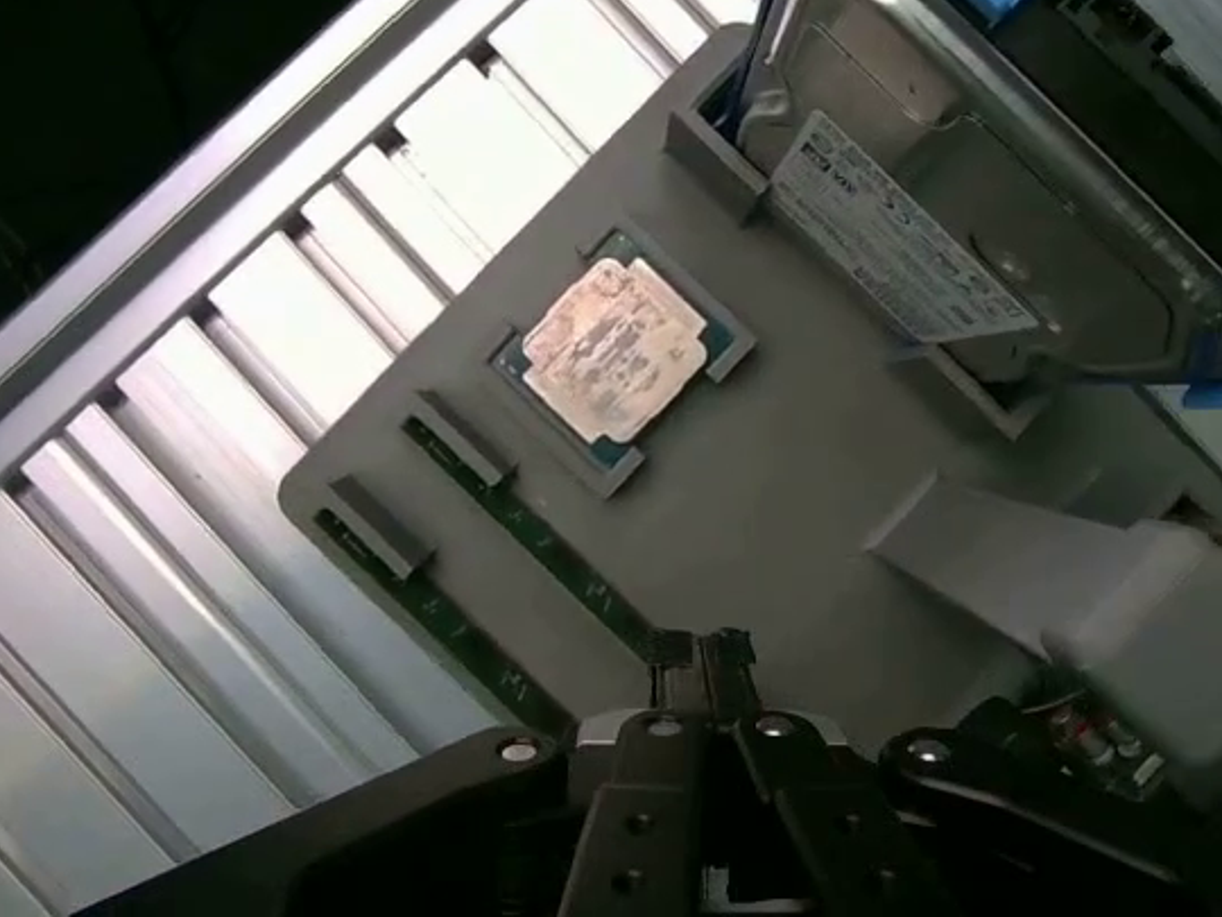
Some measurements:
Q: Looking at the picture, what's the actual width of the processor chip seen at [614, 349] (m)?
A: About 0.050 meters
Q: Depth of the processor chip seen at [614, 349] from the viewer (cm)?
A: About 25.7 centimeters
